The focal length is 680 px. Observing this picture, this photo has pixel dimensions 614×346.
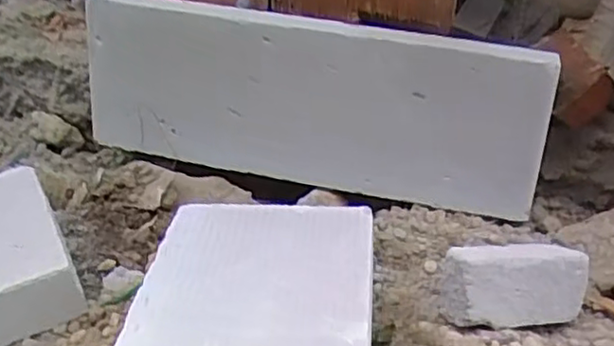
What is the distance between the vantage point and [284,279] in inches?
22.72

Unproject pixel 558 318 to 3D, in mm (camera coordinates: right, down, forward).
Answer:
(259, 149, 678)

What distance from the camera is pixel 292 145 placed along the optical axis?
0.88 metres

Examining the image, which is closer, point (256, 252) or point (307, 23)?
point (256, 252)

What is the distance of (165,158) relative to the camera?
2.970 feet

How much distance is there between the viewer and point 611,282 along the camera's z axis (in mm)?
740

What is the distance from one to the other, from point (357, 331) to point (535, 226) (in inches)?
16.02

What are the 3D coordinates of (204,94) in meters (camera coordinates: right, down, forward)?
(-0.126, -0.097, 0.852)

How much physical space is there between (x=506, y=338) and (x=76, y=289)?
0.43 metres

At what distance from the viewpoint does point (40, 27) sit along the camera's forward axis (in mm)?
1055

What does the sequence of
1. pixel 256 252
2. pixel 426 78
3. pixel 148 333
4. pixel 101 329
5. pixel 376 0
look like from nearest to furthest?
1. pixel 148 333
2. pixel 256 252
3. pixel 101 329
4. pixel 426 78
5. pixel 376 0

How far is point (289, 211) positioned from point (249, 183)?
24.3 cm

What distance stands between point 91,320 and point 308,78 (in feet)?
1.19

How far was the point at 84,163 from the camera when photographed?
3.230ft

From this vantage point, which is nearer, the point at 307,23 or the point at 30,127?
the point at 307,23

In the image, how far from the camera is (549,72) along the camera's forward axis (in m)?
0.75

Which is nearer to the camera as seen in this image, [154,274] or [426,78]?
[154,274]

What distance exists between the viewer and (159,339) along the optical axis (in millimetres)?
528

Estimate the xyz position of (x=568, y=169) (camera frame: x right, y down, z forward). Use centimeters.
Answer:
(33.9, -0.5, 85.7)

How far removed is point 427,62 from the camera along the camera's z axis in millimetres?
768

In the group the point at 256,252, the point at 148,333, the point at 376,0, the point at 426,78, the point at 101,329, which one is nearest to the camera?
the point at 148,333

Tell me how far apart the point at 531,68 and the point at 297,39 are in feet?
0.88

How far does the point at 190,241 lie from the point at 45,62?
0.49 m
